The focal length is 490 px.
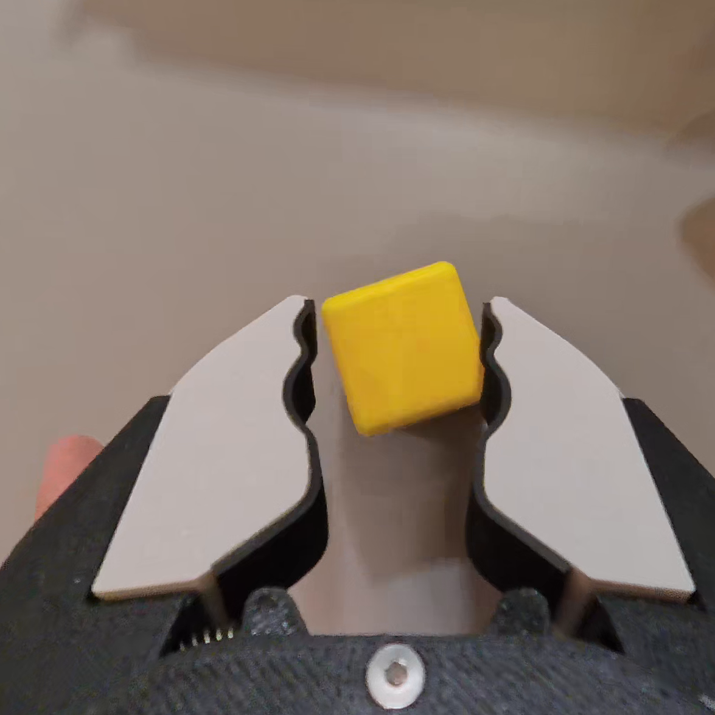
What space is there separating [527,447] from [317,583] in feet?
0.417

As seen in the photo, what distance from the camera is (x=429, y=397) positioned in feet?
0.444

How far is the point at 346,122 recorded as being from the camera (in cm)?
19.6

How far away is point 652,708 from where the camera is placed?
0.151 ft

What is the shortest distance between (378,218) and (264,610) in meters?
0.155

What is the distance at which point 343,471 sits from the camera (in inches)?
7.18

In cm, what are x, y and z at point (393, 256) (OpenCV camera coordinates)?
(1.6, -3.9, 18.7)

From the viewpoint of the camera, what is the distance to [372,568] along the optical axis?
0.580 feet

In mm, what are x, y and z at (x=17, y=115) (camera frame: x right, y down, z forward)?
(-145, -106, 226)

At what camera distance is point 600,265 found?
0.170 metres

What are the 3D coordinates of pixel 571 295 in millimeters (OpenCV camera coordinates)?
(80, -23, 172)

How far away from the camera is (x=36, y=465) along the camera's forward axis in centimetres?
20.7

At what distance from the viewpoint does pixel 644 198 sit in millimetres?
169

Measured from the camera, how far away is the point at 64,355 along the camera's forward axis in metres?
0.210
